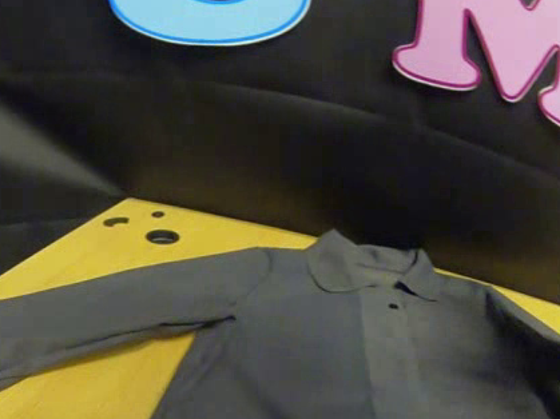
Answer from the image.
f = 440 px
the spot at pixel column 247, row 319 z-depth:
47 centimetres.
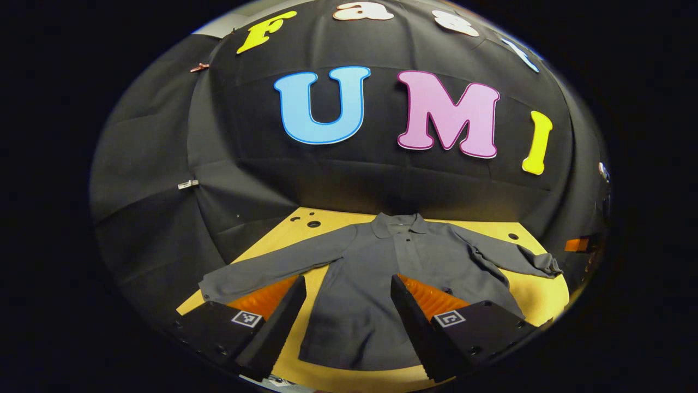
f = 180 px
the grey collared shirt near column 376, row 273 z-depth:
40 centimetres.
